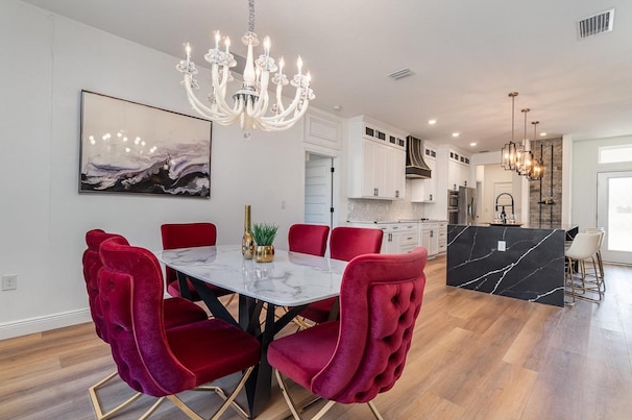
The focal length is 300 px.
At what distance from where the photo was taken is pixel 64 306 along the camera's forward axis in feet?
8.86

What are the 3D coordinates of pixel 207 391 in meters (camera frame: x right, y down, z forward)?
(-0.64, 1.07, 1.78)

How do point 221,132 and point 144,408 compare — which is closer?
point 144,408

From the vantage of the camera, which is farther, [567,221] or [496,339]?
[567,221]

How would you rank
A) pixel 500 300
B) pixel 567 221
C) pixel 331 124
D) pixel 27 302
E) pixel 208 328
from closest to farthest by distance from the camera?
pixel 208 328
pixel 27 302
pixel 500 300
pixel 331 124
pixel 567 221

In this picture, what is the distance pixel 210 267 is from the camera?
5.61ft

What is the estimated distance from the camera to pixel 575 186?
263 inches

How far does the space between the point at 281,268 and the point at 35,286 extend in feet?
7.64

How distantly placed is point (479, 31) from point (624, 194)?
20.3ft

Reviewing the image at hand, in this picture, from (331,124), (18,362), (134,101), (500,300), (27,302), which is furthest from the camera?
(331,124)

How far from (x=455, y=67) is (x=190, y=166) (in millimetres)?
3162

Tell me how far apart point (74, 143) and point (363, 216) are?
4414 mm

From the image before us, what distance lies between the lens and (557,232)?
340 cm

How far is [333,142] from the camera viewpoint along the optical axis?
5178mm

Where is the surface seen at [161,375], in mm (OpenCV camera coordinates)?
(-552, 592, 1078)

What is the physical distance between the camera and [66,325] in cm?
270

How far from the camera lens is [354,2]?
91.6 inches

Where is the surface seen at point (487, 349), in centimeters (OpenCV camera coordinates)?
(135, 110, 234)

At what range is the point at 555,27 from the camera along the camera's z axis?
257 centimetres

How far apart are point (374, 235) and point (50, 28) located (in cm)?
323

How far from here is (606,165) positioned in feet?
20.8

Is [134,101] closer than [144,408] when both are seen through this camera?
No

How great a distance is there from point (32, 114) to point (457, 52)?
12.8 ft
